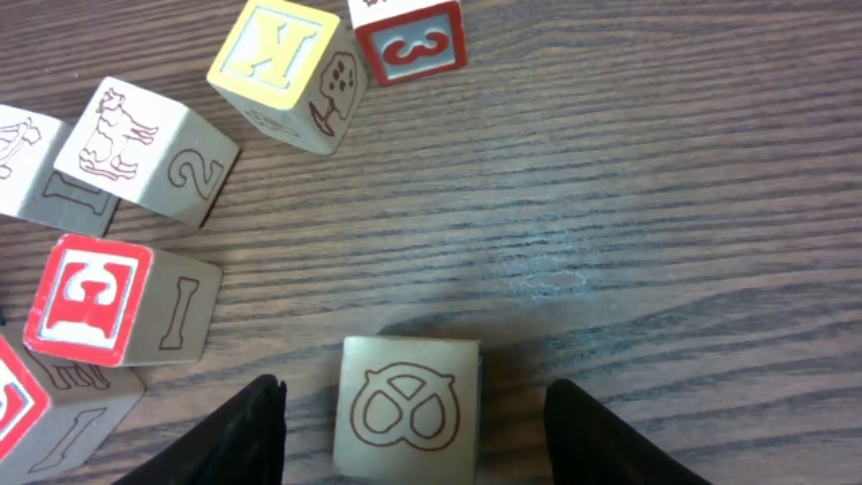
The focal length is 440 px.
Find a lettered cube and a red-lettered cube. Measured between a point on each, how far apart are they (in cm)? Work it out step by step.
Lettered cube: pixel (144, 150), depth ≈ 11.7 cm
Red-lettered cube: pixel (408, 31), depth ≈ 12.2 cm
Difference across the image ≈ 7.9 cm
Depth difference = 12.2 - 11.7 = 0.5 cm
Distance = sqrt(difference across the image^2 + depth difference^2) = sqrt(7.9^2 + 0.5^2) = 7.9 cm
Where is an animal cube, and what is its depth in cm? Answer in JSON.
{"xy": [288, 74], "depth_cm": 11.6}
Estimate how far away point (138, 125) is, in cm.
11.9
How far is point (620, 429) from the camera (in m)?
0.071
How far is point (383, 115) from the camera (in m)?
0.143
